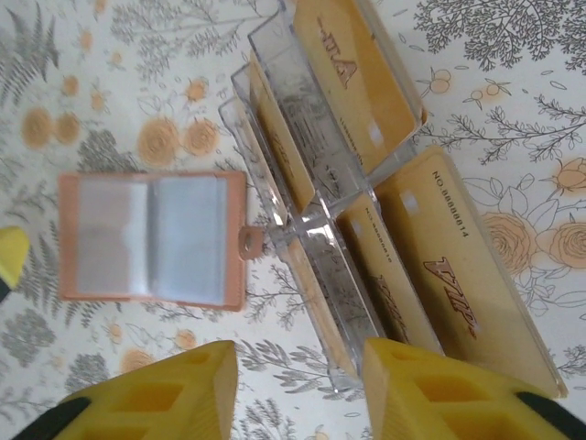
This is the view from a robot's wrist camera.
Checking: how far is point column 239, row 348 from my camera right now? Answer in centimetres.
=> 27.0 centimetres
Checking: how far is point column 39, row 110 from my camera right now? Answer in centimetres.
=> 34.1 centimetres
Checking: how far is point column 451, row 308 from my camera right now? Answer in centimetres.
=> 14.1 centimetres
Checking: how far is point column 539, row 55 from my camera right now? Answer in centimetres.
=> 20.4 centimetres
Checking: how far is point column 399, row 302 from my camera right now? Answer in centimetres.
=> 15.7 centimetres
